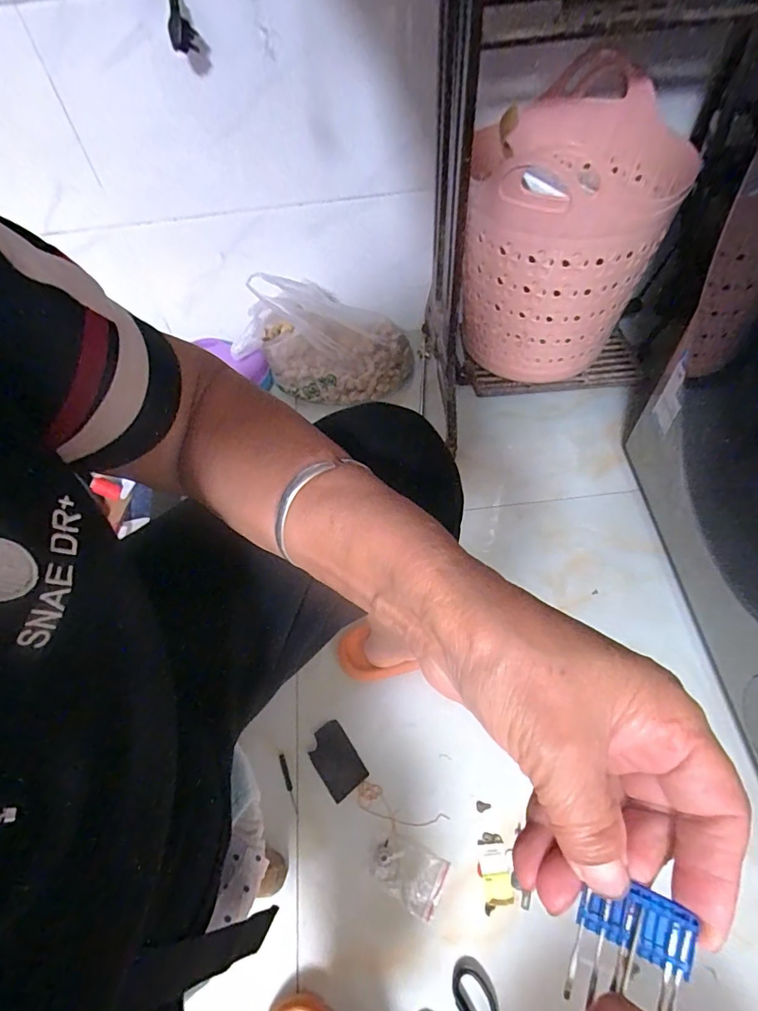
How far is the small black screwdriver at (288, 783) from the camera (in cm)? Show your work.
Edge pixels: (280, 752), (296, 813)
Actual size parallel to the image plane ≈ 8.0 cm
Size in the image = sqrt((296 - 280)^2 + (813 - 752)^2) = 63 px
Focal length ≈ 470 px
Distance = focal length * actual size / size in the image = 470 * 8.0 / 63 = 59.7 cm
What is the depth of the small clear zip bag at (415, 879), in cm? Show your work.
Edge pixels: (373, 853), (441, 896)
Actual size parallel to the image plane ≈ 9.2 cm
Size in the image = sqrt((441 - 373)^2 + (896 - 853)^2) = 80 px
Distance = focal length * actual size / size in the image = 470 * 9.2 / 80 = 54.0 cm
